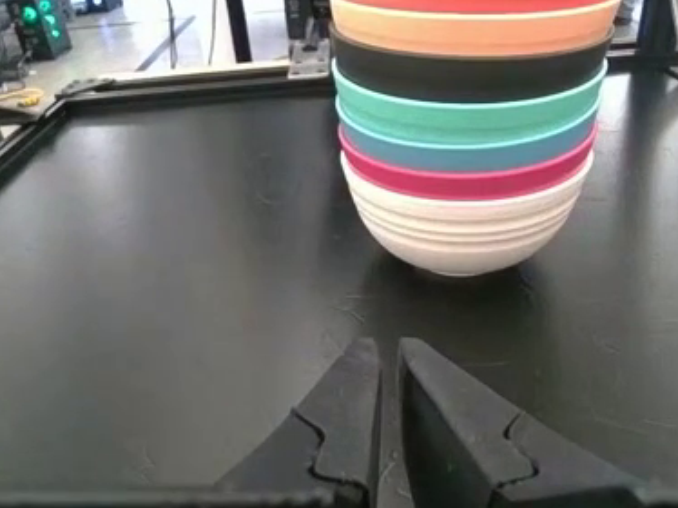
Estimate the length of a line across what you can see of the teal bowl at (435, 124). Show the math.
Actual size ≈ 13.0 cm
Edges: (341, 103), (595, 104)
Size in pixels = √((595 − 341)² + (104 − 103)²) = 254 px
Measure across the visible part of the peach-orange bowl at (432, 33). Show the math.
Actual size ≈ 13.1 cm
Edges: (336, 23), (611, 23)
Size in pixels = 611 − 336 = 275 px
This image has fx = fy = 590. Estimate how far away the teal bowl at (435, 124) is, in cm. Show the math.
Distance = focal length × actual size ÷ size in pixels = 590 × 13.0 ÷ 254 = 30.2 cm
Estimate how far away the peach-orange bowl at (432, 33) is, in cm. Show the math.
Distance = focal length × actual size ÷ size in pixels = 590 × 13.1 ÷ 275 = 28.1 cm
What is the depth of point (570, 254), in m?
0.385
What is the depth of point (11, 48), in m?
4.906
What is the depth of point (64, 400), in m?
0.316
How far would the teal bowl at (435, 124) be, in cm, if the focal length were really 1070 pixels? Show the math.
Distance = focal length × actual size ÷ size in pixels = 1070 × 13.0 ÷ 254 = 54.8 cm
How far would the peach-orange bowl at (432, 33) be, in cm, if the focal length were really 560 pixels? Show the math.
Distance = focal length × actual size ÷ size in pixels = 560 × 13.1 ÷ 275 = 26.7 cm
